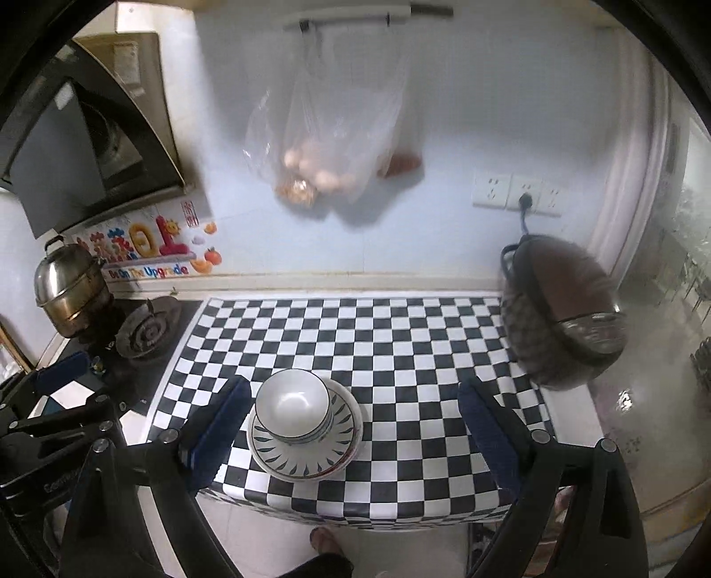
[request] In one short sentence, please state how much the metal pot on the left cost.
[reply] The price of the pot cannot be determined from the photo.
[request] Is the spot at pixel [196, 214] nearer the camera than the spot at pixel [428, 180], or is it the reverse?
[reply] The spot at pixel [428, 180]
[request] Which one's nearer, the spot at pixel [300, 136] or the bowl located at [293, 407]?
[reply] The bowl located at [293, 407]
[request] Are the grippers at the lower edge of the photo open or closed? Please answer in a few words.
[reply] They appear open.
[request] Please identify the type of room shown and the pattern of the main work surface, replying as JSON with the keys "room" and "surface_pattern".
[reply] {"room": "kitchen", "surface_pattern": "black-and-white checkered"}
